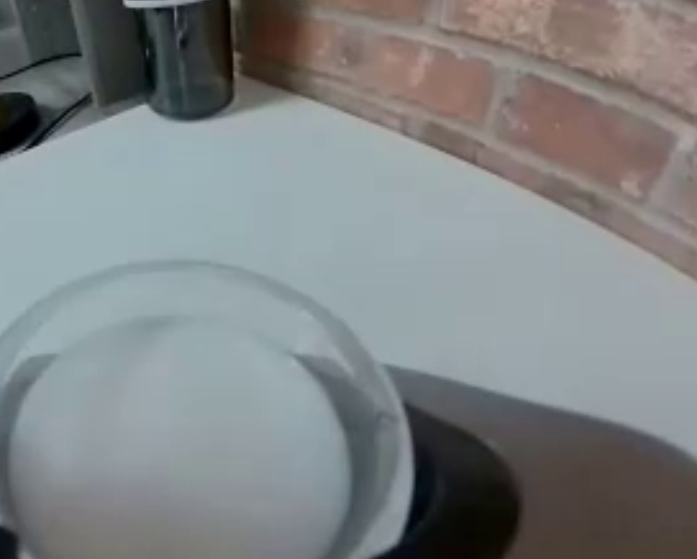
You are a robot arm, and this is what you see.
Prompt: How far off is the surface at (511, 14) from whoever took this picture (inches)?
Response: 8.5

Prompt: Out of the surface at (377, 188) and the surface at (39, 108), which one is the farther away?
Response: surface at (39, 108)

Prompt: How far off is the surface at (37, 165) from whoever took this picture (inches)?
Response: 8.7

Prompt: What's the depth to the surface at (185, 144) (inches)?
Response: 10.5

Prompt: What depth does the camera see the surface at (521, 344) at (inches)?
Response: 7.9

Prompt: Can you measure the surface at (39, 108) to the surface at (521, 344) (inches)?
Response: 19.0

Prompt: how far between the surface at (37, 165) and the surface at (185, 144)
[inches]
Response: 4.8

